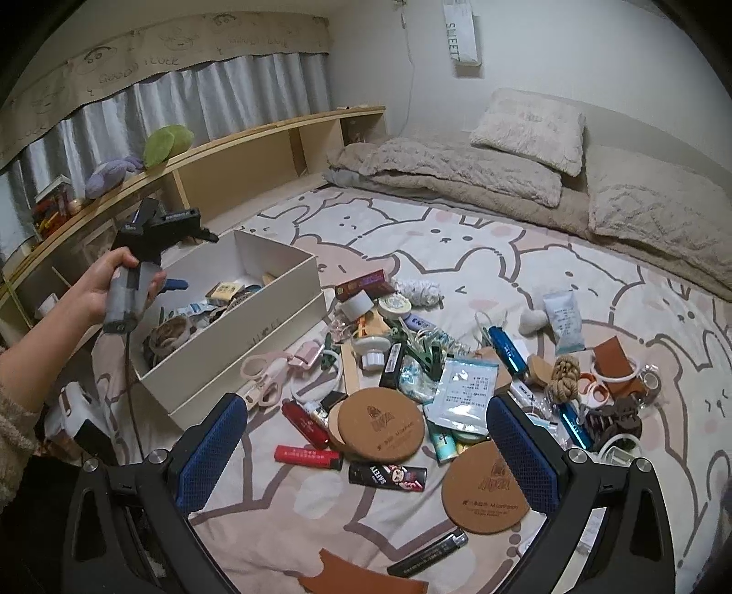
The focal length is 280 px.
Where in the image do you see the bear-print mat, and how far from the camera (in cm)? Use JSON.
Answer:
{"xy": [458, 247], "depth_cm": 60.4}

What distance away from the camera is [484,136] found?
0.75 metres

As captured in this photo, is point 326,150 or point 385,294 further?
point 326,150

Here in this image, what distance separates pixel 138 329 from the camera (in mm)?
428

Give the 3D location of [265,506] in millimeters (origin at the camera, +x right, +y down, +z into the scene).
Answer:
(-111, 206, 239)

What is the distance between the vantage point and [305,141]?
111.5 centimetres

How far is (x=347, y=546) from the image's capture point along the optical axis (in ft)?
0.66

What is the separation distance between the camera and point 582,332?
36.9 cm

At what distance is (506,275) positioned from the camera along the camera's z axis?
19.55 inches

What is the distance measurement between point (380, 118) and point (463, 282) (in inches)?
45.34

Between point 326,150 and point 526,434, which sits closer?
point 526,434

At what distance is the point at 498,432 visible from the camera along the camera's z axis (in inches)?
3.81

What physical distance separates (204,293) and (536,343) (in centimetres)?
63.6

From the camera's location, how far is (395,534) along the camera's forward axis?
0.21 metres

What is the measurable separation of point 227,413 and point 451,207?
81.9 centimetres

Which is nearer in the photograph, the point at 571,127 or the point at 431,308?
the point at 431,308

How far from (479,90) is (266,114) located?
3.081ft

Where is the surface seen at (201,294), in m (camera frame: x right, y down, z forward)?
(-0.359, -0.043, 0.532)
